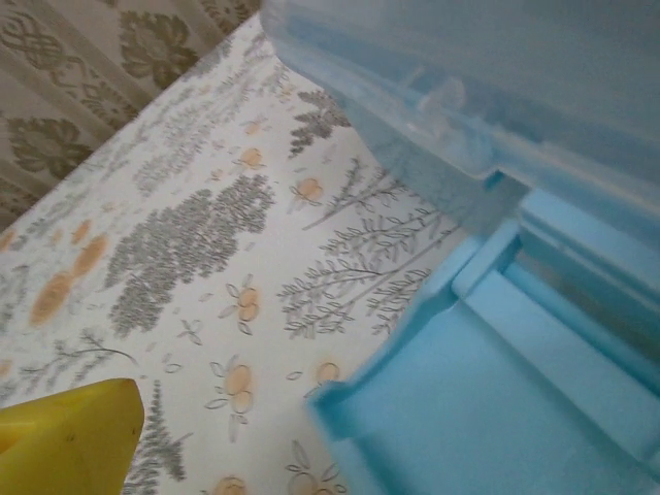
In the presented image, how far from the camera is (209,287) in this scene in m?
0.201

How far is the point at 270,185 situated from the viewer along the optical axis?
217 millimetres

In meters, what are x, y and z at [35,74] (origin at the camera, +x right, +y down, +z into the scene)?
(-0.252, -0.147, 0.337)

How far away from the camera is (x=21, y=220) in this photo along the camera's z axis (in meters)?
0.389

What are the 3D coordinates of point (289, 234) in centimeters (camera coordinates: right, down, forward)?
(-2.1, -0.6, 19.1)

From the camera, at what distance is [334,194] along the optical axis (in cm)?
18.9

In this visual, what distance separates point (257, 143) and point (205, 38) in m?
0.192

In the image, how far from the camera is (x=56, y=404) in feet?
0.256

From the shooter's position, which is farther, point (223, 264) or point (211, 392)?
point (223, 264)

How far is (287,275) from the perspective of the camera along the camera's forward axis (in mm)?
179

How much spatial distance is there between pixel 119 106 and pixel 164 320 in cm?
26.9

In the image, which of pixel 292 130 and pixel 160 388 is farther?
pixel 292 130

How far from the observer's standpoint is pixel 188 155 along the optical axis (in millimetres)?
280

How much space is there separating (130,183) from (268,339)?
0.683 feet

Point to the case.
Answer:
(495, 402)

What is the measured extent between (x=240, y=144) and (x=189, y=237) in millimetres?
67

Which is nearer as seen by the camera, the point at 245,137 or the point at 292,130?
the point at 292,130

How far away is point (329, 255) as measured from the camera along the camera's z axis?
6.79 inches
